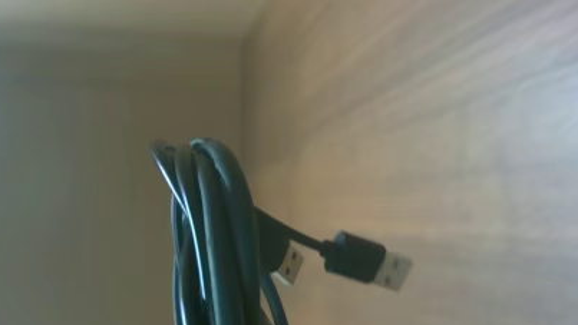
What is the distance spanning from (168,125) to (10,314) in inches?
18.09

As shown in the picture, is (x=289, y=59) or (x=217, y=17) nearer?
(x=289, y=59)

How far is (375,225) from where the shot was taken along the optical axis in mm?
483

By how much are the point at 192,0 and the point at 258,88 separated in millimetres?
191

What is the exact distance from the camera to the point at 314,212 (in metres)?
0.622

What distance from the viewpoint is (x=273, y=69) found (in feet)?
2.570

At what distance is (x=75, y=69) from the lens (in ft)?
2.818

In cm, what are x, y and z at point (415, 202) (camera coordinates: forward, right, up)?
(42.3, 10.8, -3.5)

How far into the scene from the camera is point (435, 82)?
40.1 cm

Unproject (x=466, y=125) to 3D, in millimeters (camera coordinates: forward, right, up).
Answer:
(367, 131, 28)

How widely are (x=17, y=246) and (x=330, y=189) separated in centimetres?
60.9

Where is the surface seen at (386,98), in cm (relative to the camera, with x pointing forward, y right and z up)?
(46.6, 9.2, 6.2)

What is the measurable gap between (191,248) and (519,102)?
297mm

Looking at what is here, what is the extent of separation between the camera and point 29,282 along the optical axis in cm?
80.6

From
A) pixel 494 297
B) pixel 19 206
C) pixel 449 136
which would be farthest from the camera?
pixel 19 206

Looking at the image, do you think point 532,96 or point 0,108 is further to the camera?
point 0,108

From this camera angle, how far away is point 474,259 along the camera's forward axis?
35.8 centimetres

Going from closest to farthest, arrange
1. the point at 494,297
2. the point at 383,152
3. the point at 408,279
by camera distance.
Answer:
1. the point at 494,297
2. the point at 408,279
3. the point at 383,152

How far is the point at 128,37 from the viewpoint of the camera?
0.893 meters

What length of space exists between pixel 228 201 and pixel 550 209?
0.274 metres

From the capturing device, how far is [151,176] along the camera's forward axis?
2.897 ft

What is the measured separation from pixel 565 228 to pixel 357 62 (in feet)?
0.940

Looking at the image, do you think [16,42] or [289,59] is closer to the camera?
[289,59]
